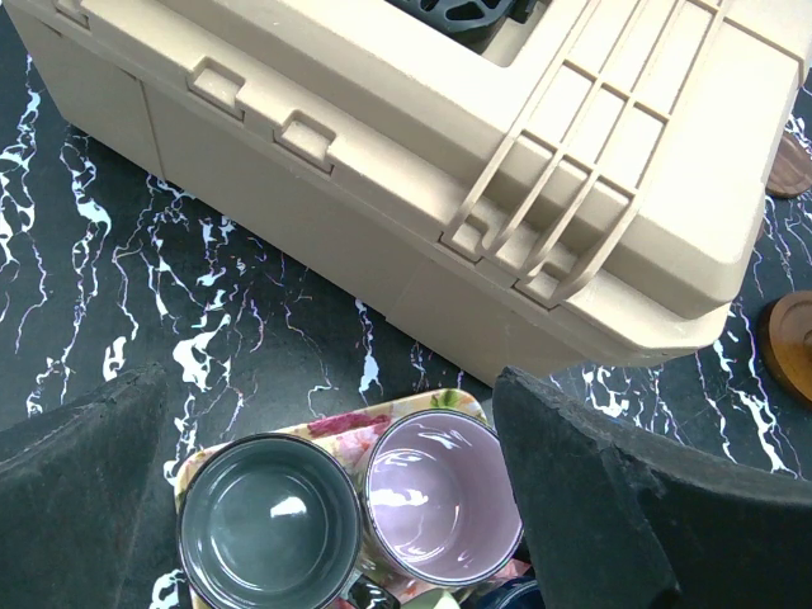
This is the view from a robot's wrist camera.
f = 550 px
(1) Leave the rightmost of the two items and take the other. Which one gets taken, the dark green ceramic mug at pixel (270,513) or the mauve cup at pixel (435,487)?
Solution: the dark green ceramic mug
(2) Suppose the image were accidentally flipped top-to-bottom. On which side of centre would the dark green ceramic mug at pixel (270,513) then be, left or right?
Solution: left
